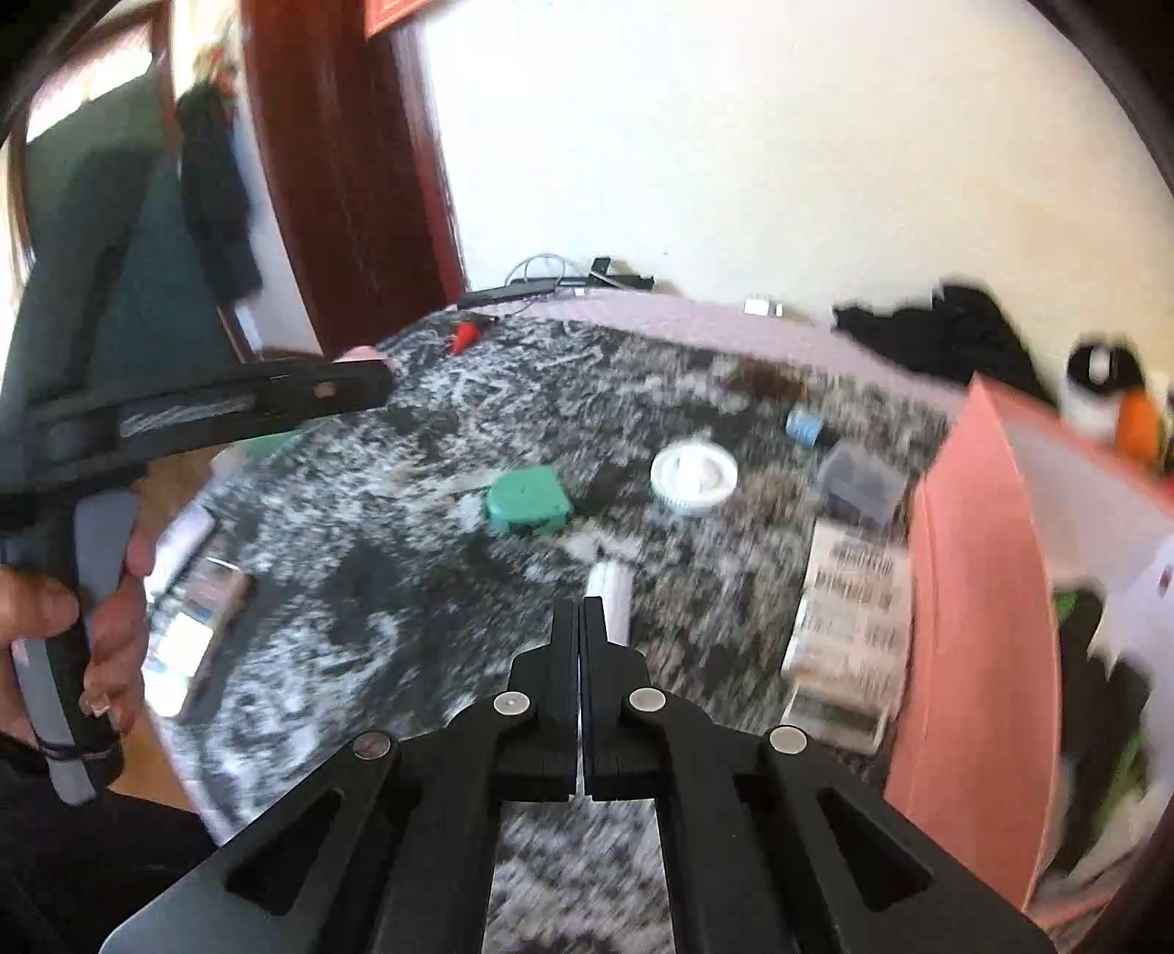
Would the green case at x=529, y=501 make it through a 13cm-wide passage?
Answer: Yes.
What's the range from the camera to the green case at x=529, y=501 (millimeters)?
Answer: 324mm.
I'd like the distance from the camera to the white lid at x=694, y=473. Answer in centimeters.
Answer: 31.9cm.
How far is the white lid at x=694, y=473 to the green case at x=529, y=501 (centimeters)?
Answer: 12.1cm.
